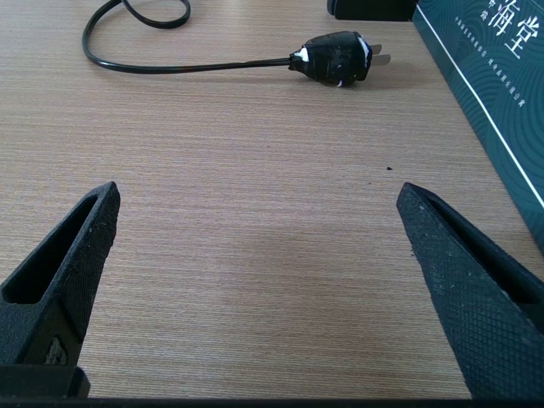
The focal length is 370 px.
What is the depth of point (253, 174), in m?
0.175
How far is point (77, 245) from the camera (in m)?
0.085
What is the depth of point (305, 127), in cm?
19.8
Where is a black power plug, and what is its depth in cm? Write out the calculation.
Location: (333, 58)
Edge pixels: (332, 33), (344, 85)
Span in pixels = √((344 − 332)² + (85 − 33)²) = 53 px
Actual span ≈ 3.1 cm
Depth = focal length × actual span ÷ span in pixels = 370 × 3.1 ÷ 53 = 21.6 cm
